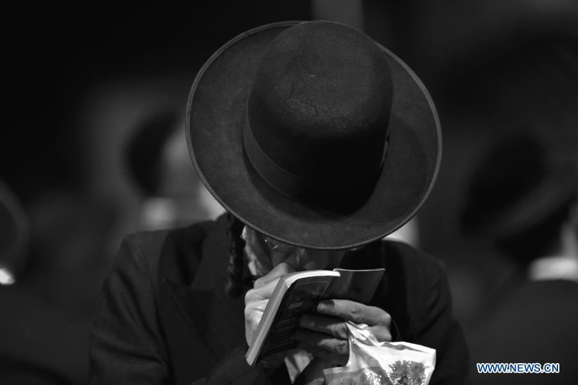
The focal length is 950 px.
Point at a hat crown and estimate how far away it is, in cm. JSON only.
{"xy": [322, 102], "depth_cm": 122.1}
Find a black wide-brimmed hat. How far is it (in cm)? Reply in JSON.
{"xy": [313, 135], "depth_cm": 122.8}
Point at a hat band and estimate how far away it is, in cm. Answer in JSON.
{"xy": [303, 184], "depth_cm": 128.4}
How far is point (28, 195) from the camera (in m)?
1.972
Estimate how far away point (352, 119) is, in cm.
123.2
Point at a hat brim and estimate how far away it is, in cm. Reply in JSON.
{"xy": [279, 208], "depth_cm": 130.5}
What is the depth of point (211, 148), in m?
1.353
